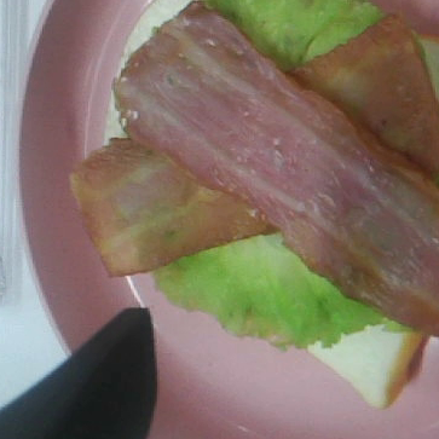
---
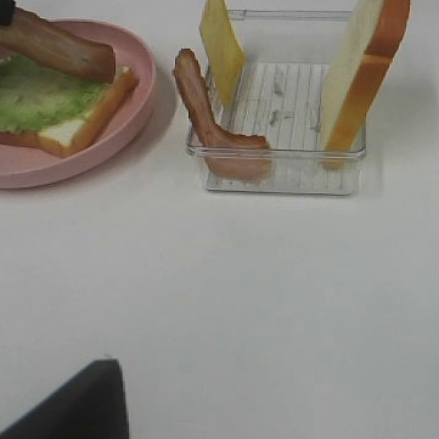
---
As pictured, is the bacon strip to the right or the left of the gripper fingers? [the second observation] left
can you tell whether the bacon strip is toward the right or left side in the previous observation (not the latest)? right
